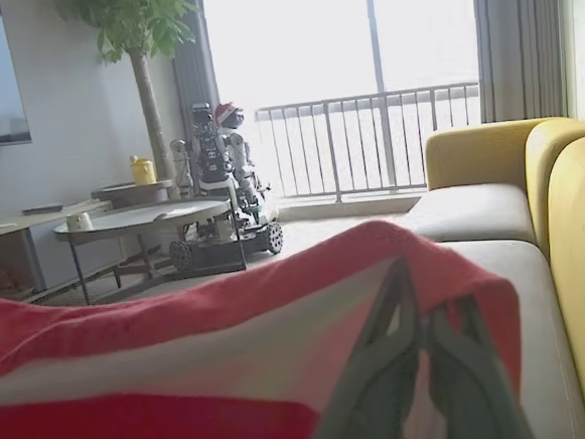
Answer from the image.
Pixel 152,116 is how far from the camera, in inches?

Around 136.6 in.

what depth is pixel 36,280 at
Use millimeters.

Around 2605 mm.

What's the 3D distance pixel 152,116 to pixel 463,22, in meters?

Around 2.118 m.

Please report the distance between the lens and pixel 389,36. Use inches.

Around 132.0 in.

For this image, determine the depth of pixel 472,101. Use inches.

Around 127.0 in.

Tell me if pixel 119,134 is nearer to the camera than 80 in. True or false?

False.

